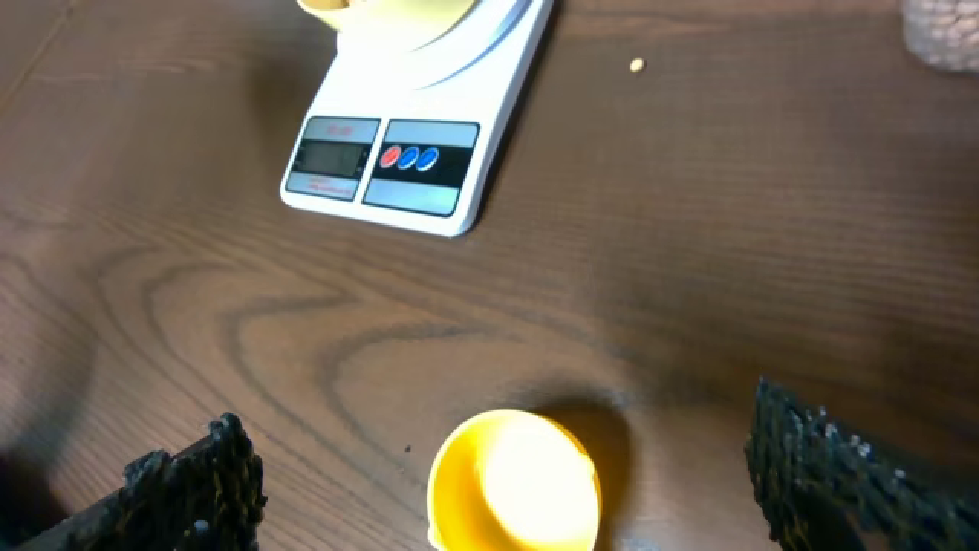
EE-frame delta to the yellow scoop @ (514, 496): right by 1.2cm, down by 9.3cm, forward by 7.2cm
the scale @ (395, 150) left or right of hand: left
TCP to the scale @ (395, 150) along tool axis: 22.2cm
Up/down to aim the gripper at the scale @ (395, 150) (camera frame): up
